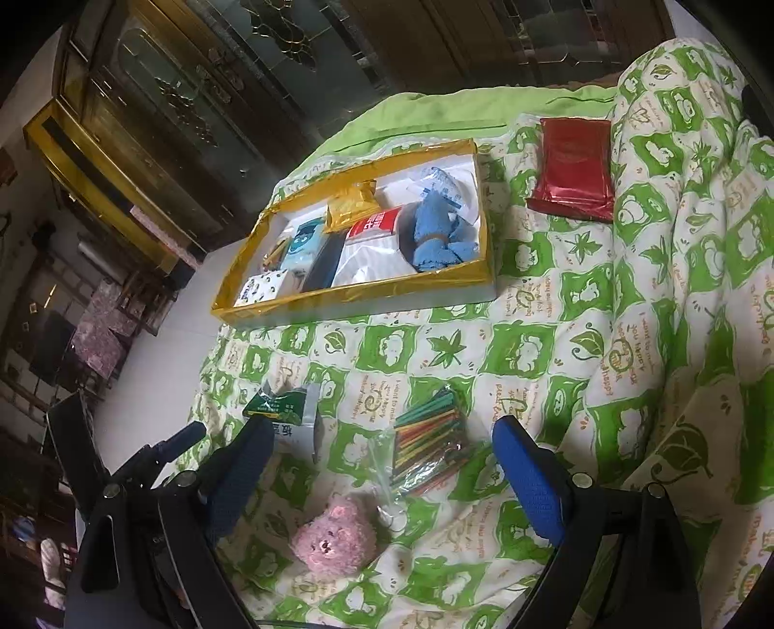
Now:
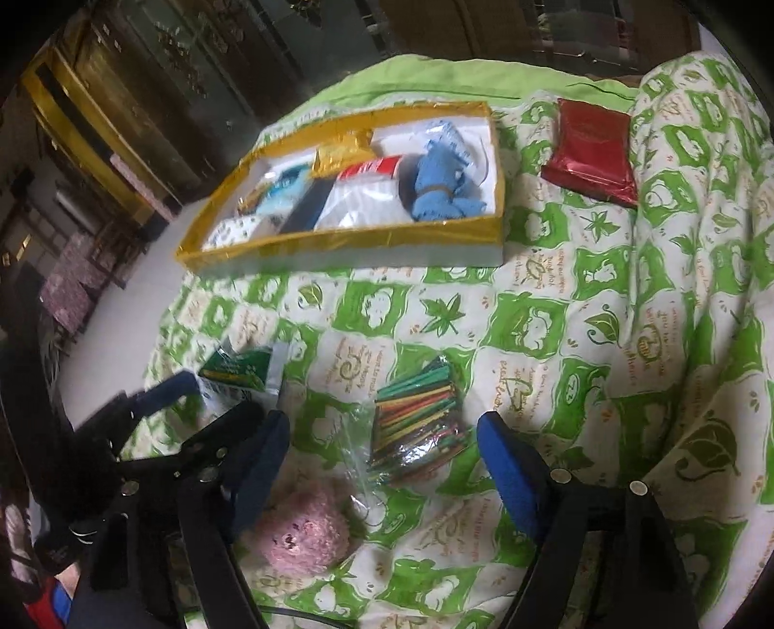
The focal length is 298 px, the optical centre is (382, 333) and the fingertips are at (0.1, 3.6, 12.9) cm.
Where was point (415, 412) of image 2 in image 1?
[427, 433]
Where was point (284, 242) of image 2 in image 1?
[308, 297]
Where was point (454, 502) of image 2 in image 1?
[465, 507]
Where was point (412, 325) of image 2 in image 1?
[422, 361]
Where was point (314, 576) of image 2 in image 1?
[347, 577]
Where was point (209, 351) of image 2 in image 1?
[250, 394]
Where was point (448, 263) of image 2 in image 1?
[450, 303]
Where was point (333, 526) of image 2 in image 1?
[362, 532]
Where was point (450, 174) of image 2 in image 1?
[443, 221]
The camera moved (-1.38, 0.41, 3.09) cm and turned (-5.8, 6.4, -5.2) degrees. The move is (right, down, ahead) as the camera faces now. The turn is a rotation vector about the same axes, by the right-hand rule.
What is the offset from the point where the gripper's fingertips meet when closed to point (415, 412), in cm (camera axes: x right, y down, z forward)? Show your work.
Match in image 1: (427, 433)
Lens distortion: small
Corrected for the turn = (427, 433) rotated by (5.8, -6.4, 5.2) degrees = (385, 402)
Shift in x = 385 - 415 = -30 px
Pixels from centre = 385 - 382 = 3 px
Depth = (focal length * move right - pixels from centre * move ahead) / shift = (298 * (-1.38) - 3 * 3.09) / (-30) = (-411.24 - 9.27) / (-30) = -420.51 / (-30) = 14.0 cm
Right of the camera = (x - centre x) * depth / focal length = (415 - 382) * 14.0 / 298 = 1.6 cm
Down from the camera = (y - centre y) * depth / focal length = (412 - 333) * 14.0 / 298 = 3.7 cm
Offset = (right, down, depth) - fingertips = (1.6, 3.7, 14.0) - (0.1, 3.6, 12.9) = (1.5, 0.1, 1.1) cm
Would the fingertips close on that exact spot? maybe
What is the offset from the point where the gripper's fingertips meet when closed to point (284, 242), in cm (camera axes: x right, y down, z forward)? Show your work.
Match in image 1: (308, 297)
Lens distortion: too large to triangulate
Estimated depth ~ 17.8 cm
Right of the camera ~ -6.3 cm
Down from the camera ~ -5.9 cm
Offset = (right, down, depth) - fingertips = (-6.3, -5.9, 17.8) - (0.1, 3.6, 12.9) = (-6.4, -9.5, 4.9) cm
Would the fingertips close on that exact spot? no
